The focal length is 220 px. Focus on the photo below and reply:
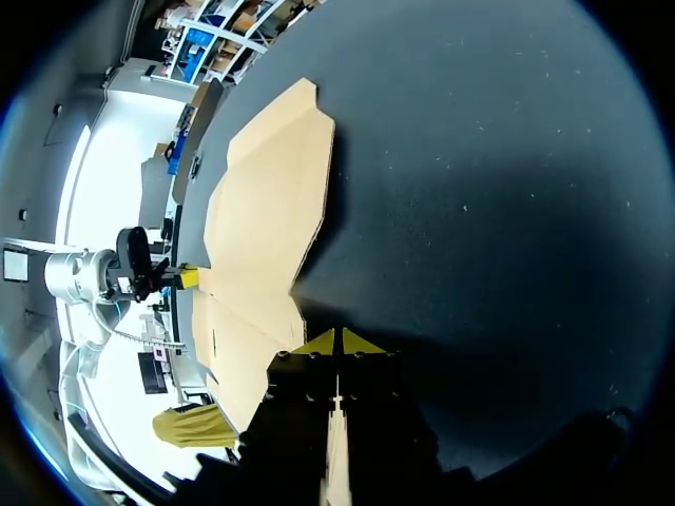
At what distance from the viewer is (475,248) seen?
69 millimetres

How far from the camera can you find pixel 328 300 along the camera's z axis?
0.115 m

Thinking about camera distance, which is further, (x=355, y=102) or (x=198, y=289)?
(x=198, y=289)

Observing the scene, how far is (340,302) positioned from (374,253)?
0.031 meters

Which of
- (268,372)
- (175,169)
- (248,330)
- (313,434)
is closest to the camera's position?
(313,434)

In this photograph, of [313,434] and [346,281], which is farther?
[346,281]

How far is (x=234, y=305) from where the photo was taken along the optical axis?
0.666 feet

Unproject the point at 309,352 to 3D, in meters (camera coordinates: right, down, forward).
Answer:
(-0.012, 0.040, 0.083)

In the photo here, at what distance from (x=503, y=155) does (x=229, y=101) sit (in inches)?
22.93

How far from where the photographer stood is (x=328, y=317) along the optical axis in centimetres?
11.4

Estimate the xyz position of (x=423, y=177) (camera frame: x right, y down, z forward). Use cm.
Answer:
(3.5, -3.2, 8.4)

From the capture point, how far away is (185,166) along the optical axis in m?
1.361

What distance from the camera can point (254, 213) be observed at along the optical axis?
18.1 centimetres

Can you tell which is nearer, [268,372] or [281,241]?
[268,372]

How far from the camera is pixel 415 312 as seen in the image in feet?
0.271

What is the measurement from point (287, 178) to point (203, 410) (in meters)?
2.472

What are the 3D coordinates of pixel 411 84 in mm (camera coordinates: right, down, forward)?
(38, -89, 88)

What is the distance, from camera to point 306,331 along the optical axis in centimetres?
12.5

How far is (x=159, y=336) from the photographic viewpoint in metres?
2.112

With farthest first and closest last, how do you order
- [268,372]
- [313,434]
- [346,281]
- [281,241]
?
[281,241], [346,281], [268,372], [313,434]

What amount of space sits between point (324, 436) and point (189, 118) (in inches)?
141.54

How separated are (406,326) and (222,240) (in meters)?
0.232

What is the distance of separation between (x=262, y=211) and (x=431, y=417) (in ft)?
0.584
